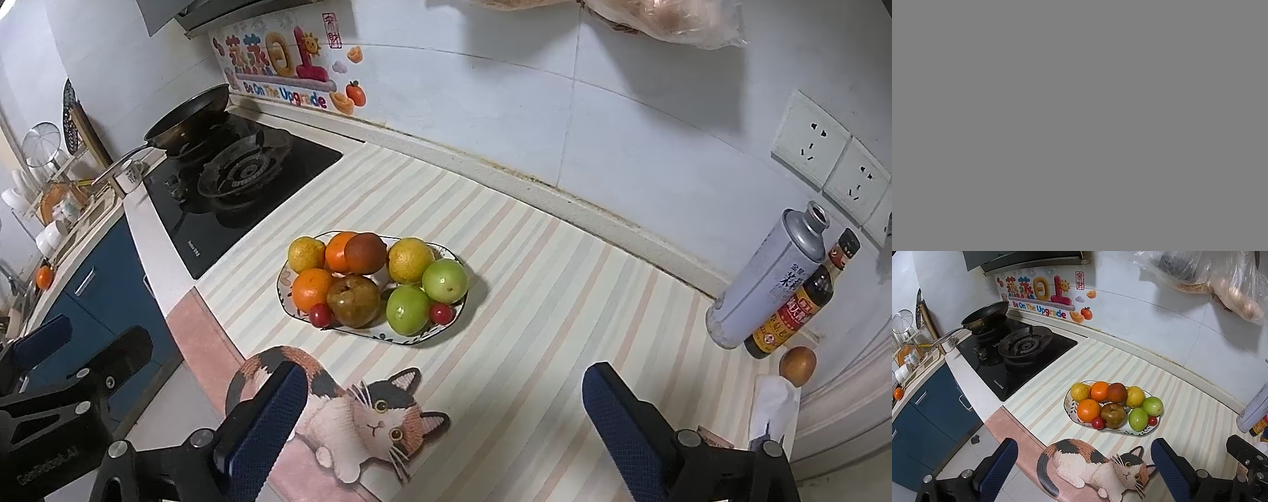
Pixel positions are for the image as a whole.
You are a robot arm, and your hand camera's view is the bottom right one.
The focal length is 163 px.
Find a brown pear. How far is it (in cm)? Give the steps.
Pixel: (1112, 415)
Opposite edges: (1108, 404), (1119, 426)
Span in pixels = sqrt((1119 - 1108)^2 + (426 - 404)^2) = 25 px
Real span: about 6.3 cm
Depth = focal length * real span / span in pixels = 163 * 6.3 / 25 = 41.1 cm
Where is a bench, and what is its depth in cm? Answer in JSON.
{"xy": [1175, 397], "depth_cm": 49.5}
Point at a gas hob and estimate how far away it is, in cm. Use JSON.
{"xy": [1018, 354], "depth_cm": 62.8}
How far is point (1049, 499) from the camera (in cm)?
93.7
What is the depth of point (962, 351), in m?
0.739
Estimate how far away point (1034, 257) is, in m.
0.467
